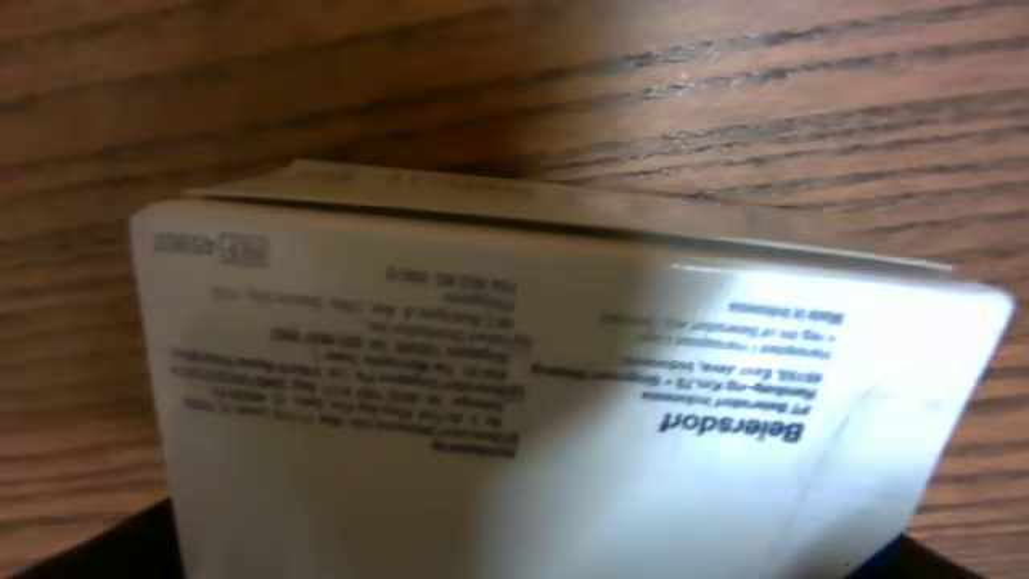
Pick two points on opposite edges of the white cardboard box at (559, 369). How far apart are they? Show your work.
Actual size ≈ 8.7 cm
Endpoints: (151, 369), (983, 369)
Size in the image = 983 - 151 = 832 px
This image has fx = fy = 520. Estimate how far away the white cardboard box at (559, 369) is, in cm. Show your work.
Depth = focal length * actual size / size in the image = 520 * 8.7 / 832 = 5.4 cm
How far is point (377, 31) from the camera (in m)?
0.074
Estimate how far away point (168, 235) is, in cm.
5.0
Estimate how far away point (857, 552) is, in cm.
6.1
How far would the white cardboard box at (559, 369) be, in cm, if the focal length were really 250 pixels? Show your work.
Depth = focal length * actual size / size in the image = 250 * 8.7 / 832 = 2.6 cm
